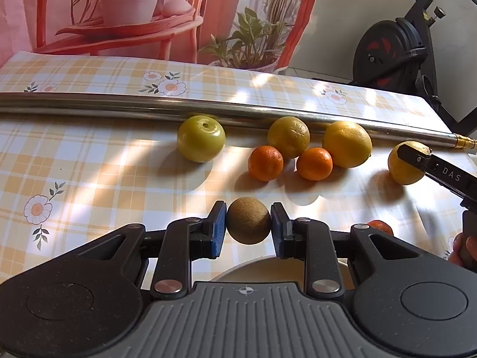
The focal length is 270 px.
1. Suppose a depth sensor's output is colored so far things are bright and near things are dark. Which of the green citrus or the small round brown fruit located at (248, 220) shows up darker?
the small round brown fruit
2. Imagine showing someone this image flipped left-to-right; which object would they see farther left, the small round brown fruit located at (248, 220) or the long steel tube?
the small round brown fruit
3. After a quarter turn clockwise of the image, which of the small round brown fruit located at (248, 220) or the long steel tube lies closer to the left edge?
the small round brown fruit
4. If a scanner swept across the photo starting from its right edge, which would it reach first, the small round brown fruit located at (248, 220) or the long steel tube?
the small round brown fruit
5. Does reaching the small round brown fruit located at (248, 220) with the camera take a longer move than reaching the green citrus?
no
